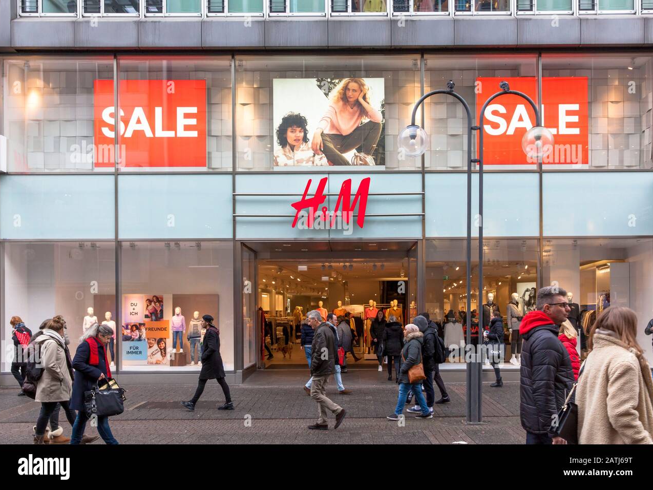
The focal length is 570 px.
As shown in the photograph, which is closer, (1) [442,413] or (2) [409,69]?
(1) [442,413]

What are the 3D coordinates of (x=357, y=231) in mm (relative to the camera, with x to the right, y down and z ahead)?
(765, -325, 14252)

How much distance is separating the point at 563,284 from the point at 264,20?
995 cm

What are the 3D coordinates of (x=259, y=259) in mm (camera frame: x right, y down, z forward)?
(-1819, 385, 15629)

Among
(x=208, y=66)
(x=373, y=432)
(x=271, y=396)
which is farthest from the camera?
(x=208, y=66)

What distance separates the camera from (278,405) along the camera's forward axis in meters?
11.4

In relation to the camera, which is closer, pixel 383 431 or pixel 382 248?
pixel 383 431

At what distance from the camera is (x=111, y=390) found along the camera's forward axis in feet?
22.8

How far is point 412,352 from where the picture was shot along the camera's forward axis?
9370 mm

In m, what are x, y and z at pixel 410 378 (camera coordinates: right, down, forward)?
(1.36, 2.16, 9.27)

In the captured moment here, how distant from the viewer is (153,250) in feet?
47.6

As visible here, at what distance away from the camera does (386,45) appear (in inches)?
555

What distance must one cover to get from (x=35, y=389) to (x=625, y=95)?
48.4 feet

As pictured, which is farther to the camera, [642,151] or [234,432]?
[642,151]

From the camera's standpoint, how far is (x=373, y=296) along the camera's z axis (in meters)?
18.0

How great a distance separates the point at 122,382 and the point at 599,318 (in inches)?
493

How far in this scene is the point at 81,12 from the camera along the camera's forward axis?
46.5ft

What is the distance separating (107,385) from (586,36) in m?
13.3

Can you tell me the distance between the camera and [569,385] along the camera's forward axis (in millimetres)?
4786

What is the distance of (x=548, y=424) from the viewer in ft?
15.2

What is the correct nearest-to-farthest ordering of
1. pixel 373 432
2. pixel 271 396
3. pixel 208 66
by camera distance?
1. pixel 373 432
2. pixel 271 396
3. pixel 208 66

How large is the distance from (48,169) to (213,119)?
4.32 m

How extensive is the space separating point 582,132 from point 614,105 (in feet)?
3.68
